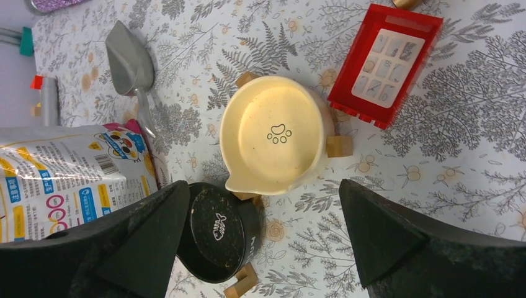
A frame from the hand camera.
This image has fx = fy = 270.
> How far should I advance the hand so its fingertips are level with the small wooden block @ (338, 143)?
approximately 8.7 cm
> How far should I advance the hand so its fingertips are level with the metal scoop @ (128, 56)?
approximately 33.1 cm
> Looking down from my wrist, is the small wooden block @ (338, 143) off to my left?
nope
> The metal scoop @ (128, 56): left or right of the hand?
left
